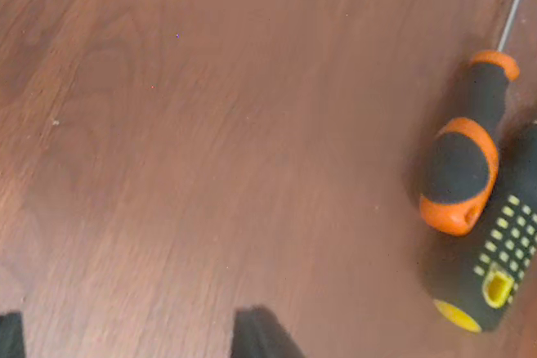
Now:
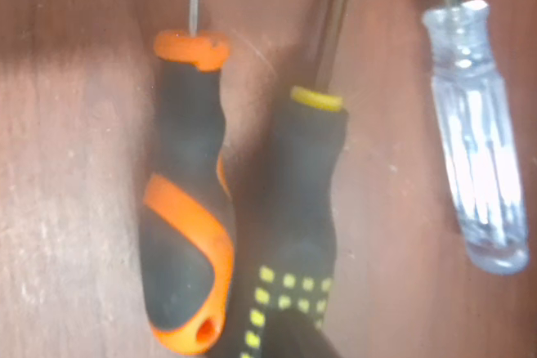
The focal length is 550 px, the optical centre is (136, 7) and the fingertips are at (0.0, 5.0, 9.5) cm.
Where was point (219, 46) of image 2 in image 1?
[517, 66]
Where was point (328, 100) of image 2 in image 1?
out of view
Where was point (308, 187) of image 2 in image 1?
out of view
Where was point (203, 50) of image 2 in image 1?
[510, 62]
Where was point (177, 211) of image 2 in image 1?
[476, 134]
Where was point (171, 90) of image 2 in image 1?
[480, 79]
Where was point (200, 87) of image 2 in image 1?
[499, 83]
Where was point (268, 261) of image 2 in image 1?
[516, 192]
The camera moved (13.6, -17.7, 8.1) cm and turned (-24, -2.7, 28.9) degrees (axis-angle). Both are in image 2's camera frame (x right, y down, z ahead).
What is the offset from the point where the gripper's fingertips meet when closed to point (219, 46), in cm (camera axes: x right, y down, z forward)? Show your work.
Match in image 1: (517, 66)
Lens distortion: small
Corrected for the turn = (517, 66) rotated by (24, 2.7, -28.9) degrees = (523, -401)
Parallax in y = -401 - 46 = -447 px
Pixels from centre = -401 - 7 = -408 px
Depth = (focal length * move down - pixels from centre * move ahead) / parallax = (550 * (-17.7) - (-408) * 8.1) / (-447) = (-9735 - (-3304.8)) / (-447) = -6430.2 / (-447) = 14.4 cm
Right of the camera = (x - centre x) * depth / focal length = (219 - 136) * 14.4 / 550 = 2.2 cm
Down from the camera = (y - centre y) * depth / focal length = (46 - 7) * 14.4 / 550 = 1.0 cm
Offset = (right, down, depth) - fingertips = (2.2, 1.0, 14.4) - (0.0, 5.0, 9.5) = (2.2, -4.0, 4.9) cm
Would the fingertips close on that exact spot? no
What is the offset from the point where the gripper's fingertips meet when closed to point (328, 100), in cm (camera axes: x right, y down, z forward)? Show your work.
Match in image 1: out of view, so can't triangulate
Depth by eye ~ 15.0 cm
Right of the camera = (x - centre x) * depth / focal length = (328 - 136) * 15.0 / 550 = 5.2 cm
Down from the camera = (y - centre y) * depth / focal length = (100 - 7) * 15.0 / 550 = 2.5 cm
Offset = (right, down, depth) - fingertips = (5.2, 2.5, 15.0) - (0.0, 5.0, 9.5) = (5.2, -2.5, 5.5) cm
Would the fingertips close on that exact spot? no
